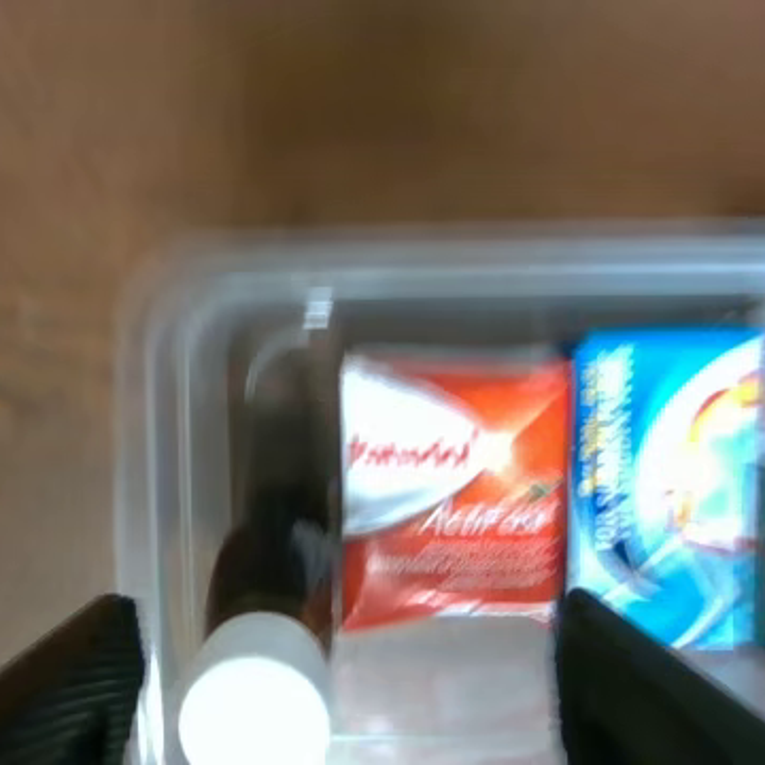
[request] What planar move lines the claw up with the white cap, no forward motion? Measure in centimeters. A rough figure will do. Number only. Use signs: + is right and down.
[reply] [-1, 4]
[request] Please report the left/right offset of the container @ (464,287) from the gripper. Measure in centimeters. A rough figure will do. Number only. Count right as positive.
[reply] 5
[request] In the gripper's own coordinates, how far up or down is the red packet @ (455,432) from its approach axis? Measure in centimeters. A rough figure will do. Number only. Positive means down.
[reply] 3
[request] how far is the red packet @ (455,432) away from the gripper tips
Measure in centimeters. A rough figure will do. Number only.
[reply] 12
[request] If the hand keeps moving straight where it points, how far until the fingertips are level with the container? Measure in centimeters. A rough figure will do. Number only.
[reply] 16
